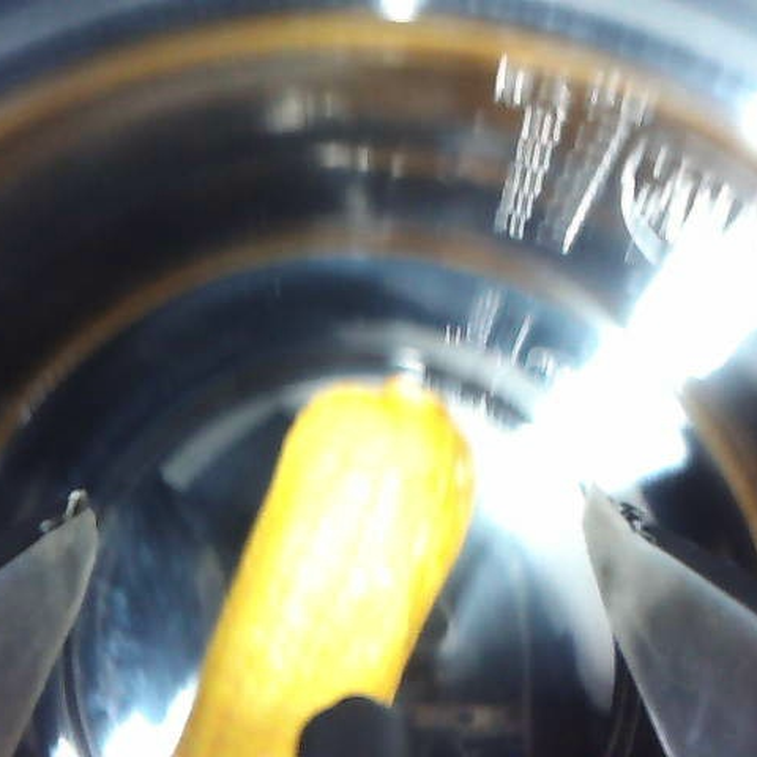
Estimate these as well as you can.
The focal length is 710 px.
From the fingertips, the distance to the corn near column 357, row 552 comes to 0.5 in.
